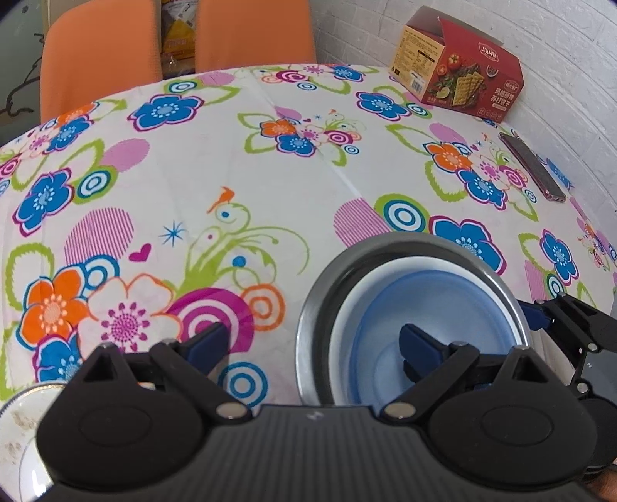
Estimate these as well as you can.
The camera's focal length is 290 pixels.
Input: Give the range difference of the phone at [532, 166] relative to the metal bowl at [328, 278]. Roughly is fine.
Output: Around 24 cm deeper.
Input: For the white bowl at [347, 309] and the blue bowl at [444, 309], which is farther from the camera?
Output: The farther one is the blue bowl.
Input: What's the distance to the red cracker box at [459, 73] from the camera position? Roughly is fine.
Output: Roughly 35 cm.
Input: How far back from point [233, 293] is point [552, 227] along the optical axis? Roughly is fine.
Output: Around 13 cm, I think.
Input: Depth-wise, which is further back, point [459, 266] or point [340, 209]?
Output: The farther one is point [340, 209].
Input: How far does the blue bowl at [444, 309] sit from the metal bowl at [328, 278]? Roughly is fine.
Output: Close to 7 cm.
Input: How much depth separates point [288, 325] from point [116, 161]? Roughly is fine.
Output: Looks like 4 cm.
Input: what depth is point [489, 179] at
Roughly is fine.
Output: Around 31 cm.
